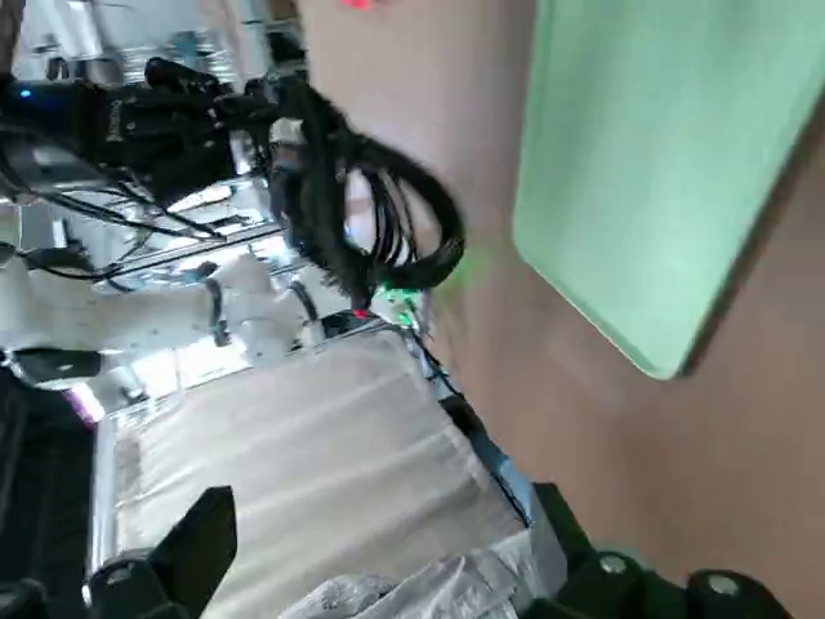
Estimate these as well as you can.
**Based on the wrist camera, what up or down move of the end effector aligns it with the green tray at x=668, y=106? No need to be exact.**
7 inches up

**Please report the left/right offset of the green tray from the gripper. No need to be exact.**
8 inches right

**Teleop check — nudging the hand 4.6 inches forward, would it still be short of the green tray? True or false?**
true

